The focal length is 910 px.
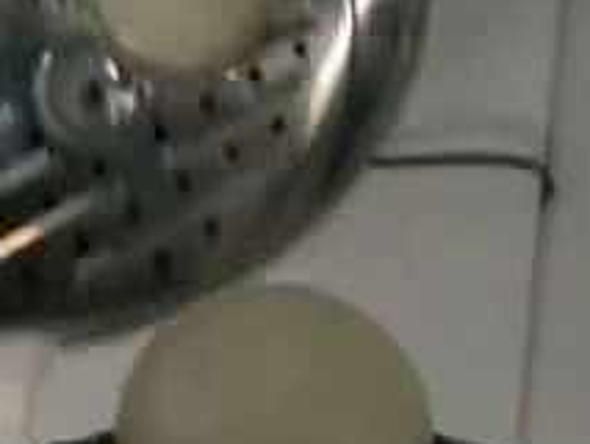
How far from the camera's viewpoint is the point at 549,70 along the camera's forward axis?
0.61 meters

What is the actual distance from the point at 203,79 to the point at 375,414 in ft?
0.66

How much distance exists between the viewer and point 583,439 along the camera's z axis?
51.4 centimetres

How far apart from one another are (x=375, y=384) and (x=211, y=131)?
18.7 centimetres

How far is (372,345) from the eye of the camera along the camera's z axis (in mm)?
232

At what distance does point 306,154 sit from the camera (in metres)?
0.39

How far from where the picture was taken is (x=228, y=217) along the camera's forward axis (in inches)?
15.17

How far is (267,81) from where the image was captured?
39.6cm

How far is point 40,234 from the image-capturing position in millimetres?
366

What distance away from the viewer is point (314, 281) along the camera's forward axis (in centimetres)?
54.2

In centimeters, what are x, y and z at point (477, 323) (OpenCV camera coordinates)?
(11.1, 6.2, 56.8)

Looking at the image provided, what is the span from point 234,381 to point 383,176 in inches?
14.07

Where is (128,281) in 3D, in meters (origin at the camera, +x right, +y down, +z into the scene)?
(-0.070, 0.025, 0.373)

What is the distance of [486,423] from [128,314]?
1.071 ft

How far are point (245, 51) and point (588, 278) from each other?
10.60 inches

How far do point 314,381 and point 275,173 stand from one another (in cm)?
17.9

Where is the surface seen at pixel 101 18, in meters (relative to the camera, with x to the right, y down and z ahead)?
(-0.080, -0.084, 0.370)

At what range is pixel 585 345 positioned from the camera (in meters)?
0.53
